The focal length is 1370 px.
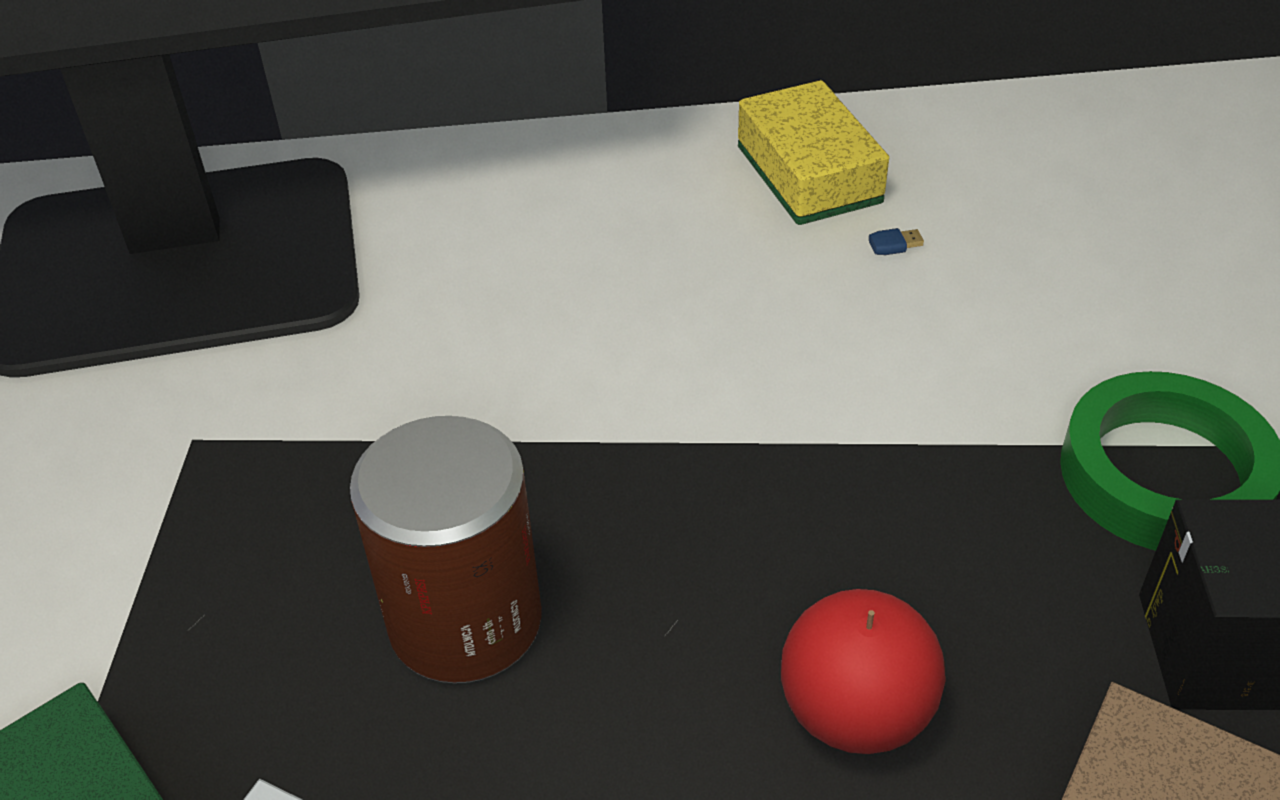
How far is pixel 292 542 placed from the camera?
2.294 ft

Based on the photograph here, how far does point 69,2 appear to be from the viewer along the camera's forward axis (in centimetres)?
72.4

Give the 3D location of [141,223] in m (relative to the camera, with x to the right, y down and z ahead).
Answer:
(-0.307, -0.109, 0.840)

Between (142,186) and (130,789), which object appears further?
(142,186)

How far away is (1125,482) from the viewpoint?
68.1 cm

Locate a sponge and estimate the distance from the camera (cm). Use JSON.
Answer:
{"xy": [812, 152], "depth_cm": 86.4}

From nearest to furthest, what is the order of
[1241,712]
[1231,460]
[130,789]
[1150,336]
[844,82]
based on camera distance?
[130,789], [1241,712], [1231,460], [1150,336], [844,82]

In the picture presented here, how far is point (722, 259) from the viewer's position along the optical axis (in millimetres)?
851

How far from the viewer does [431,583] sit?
1.897ft

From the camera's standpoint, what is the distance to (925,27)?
8.445 feet

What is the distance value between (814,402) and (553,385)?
14.7 cm

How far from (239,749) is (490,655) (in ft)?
0.393

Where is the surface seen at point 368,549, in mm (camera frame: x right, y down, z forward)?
(-117, 64, 586)

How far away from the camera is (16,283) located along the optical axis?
32.94 inches

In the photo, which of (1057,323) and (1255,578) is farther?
(1057,323)

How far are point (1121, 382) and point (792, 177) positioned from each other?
9.57 inches

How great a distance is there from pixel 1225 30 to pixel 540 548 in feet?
7.543

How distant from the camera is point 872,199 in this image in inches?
34.65
